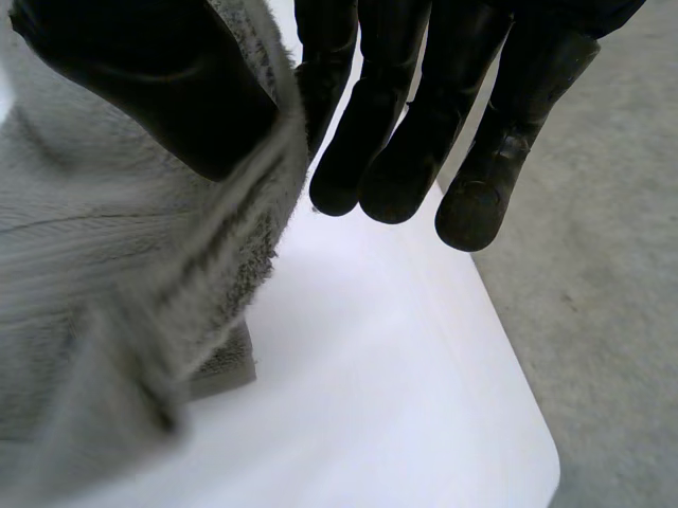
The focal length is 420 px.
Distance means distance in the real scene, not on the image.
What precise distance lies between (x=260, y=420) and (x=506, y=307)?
479mm

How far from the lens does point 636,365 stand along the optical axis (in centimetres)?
55.5

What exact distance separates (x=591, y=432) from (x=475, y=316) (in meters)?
0.235

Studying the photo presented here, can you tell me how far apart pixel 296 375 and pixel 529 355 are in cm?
44.9

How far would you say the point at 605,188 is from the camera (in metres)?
0.555

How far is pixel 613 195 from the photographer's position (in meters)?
0.549

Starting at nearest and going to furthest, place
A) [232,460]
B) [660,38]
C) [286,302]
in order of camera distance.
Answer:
1. [232,460]
2. [286,302]
3. [660,38]

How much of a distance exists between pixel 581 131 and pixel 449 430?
1.414ft

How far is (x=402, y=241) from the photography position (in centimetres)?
56.8

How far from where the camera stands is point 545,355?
63.2 cm

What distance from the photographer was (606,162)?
21.66 inches

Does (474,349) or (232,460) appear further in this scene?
(474,349)

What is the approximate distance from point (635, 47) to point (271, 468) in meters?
0.627

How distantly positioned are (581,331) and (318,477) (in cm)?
45.6

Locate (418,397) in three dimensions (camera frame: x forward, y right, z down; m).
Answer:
(0.450, 0.090, 0.159)

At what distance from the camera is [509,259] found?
25.67 inches

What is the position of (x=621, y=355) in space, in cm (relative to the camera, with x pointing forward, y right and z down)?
(56.6, 39.1, 14.3)

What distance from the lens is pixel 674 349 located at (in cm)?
52.6

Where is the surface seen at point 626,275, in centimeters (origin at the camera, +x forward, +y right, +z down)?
(55.0, 38.7, 3.4)

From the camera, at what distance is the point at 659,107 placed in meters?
0.507

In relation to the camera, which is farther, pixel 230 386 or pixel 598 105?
pixel 598 105

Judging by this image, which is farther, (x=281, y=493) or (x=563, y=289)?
(x=563, y=289)

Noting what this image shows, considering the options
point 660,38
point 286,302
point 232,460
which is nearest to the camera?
point 232,460
